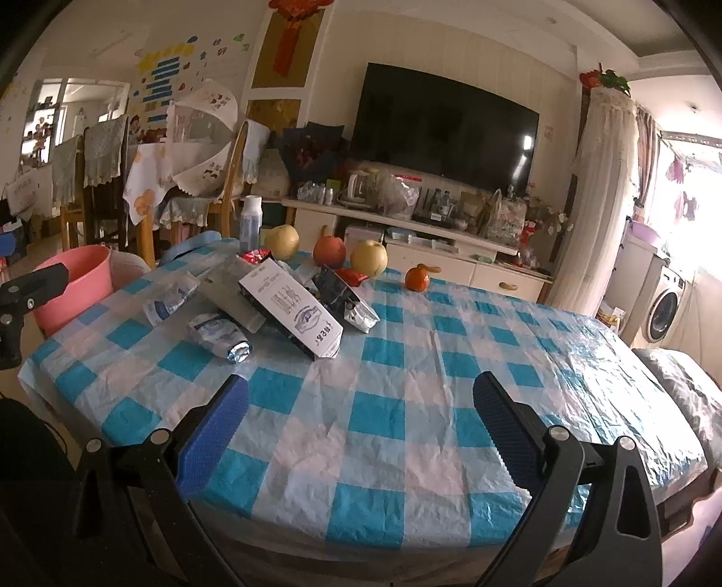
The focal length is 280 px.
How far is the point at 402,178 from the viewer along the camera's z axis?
1400 millimetres

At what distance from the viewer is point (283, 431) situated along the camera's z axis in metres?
0.219

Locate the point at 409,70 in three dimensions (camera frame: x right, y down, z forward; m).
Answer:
(0.293, -1.451, 1.309)

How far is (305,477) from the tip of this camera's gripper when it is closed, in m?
0.124

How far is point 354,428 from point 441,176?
5.616 feet

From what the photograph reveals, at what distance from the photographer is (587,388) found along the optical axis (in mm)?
336

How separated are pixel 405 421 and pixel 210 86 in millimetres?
1751

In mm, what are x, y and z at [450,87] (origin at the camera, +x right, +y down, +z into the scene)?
(553, -1346, 1332)

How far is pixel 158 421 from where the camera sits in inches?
7.20

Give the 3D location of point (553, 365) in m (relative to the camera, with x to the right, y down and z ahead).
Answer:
(0.329, 0.114, 0.390)

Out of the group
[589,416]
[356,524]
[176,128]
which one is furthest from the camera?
[176,128]

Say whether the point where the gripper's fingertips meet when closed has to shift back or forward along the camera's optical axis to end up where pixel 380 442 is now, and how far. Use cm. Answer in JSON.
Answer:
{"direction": "forward", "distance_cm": 9.9}

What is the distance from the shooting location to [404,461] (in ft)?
0.696

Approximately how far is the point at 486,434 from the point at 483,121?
1.850m

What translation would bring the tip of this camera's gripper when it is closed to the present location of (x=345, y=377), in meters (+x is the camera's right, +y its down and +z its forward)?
(-0.021, 0.051, 0.174)

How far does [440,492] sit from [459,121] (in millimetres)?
1871

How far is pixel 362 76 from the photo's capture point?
1.386 meters

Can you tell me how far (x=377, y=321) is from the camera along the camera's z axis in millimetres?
428

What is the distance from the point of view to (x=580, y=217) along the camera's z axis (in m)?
1.334

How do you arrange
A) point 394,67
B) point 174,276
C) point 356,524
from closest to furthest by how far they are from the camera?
point 356,524, point 174,276, point 394,67

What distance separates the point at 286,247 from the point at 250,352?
0.330m

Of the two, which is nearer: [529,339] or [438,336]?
[438,336]

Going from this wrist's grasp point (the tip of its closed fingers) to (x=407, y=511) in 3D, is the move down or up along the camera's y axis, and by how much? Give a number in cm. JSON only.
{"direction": "down", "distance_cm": 12.6}

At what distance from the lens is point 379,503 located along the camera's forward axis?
171 mm

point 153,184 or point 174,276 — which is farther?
point 153,184

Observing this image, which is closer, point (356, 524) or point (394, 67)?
point (356, 524)

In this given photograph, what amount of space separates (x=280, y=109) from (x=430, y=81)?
1012mm
